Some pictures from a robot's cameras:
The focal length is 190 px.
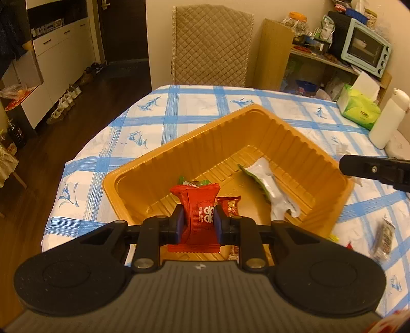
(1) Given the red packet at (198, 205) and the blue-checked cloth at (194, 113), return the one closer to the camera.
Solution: The red packet.
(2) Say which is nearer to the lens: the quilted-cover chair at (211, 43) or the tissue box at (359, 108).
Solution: The tissue box.
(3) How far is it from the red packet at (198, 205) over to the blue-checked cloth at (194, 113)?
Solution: 27.9 centimeters.
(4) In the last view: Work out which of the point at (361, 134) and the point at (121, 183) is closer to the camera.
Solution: The point at (121, 183).
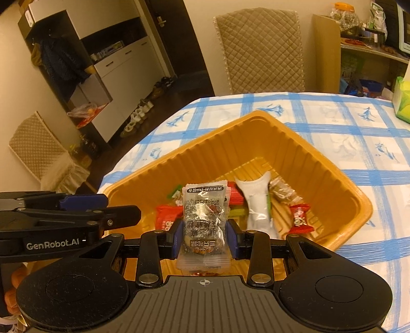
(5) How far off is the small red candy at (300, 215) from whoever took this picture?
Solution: 19.8 centimeters.
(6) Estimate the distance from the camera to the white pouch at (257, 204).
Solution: 21.9 centimeters.
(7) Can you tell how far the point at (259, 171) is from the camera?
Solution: 27.8 centimeters.
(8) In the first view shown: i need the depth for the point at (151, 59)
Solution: 113.0 centimeters.
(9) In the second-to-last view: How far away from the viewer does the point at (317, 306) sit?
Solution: 3.4 centimeters.
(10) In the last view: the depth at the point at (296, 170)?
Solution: 22.3 centimeters.
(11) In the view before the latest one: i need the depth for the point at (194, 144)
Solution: 25.5 centimeters.
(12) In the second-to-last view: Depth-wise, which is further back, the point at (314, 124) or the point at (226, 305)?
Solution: The point at (314, 124).
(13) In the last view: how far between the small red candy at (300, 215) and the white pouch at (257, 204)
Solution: 5.3 centimeters.
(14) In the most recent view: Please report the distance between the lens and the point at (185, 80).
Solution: 265.1 centimeters.
